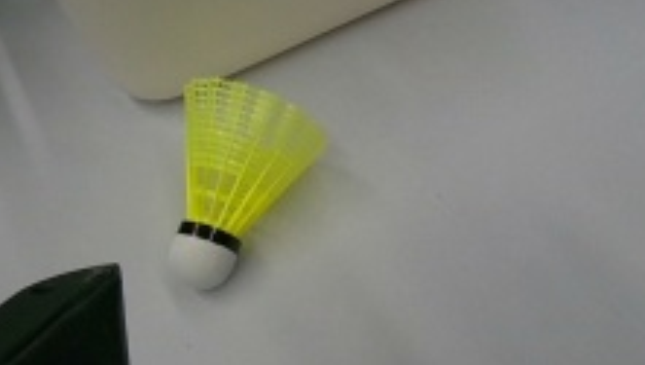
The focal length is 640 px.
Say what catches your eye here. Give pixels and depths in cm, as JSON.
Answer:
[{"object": "yellow shuttlecock", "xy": [234, 176], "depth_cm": 26.2}]

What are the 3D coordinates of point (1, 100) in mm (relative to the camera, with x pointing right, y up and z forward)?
(-174, 44, 365)

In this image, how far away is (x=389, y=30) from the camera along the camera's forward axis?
1.191ft

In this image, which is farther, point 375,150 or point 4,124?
point 4,124

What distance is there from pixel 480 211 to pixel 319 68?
0.125 meters

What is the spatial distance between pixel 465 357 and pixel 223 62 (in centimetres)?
19.2

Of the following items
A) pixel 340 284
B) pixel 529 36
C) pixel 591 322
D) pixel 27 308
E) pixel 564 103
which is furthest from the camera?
pixel 529 36

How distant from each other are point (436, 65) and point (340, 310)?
5.98 inches

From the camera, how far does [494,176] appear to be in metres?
0.290

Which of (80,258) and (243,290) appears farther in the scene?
(80,258)

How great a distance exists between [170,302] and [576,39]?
249 mm

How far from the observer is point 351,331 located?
25.1 cm

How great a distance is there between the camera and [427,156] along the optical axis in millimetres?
303

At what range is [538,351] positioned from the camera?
0.234 meters

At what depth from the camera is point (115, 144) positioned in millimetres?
334

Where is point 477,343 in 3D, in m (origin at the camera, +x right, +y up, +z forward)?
(0.061, -0.063, 0.240)

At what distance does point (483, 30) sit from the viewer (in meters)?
0.354

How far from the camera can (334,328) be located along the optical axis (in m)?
0.253
